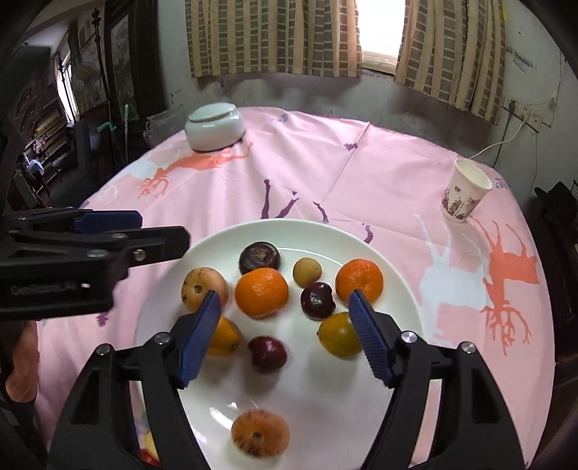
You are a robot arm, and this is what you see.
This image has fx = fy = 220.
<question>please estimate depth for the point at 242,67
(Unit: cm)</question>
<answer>88.3 cm or so.</answer>
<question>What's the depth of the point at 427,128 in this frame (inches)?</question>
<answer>That's 29.9 in.</answer>
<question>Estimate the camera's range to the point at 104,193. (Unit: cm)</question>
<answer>It's roughly 35.1 cm from the lens.</answer>
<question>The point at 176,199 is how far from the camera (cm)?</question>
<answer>The point at 176,199 sits about 33.1 cm away.</answer>
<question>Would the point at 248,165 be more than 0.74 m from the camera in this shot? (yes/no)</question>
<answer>no</answer>
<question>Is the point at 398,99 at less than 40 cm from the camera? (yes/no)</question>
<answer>no</answer>
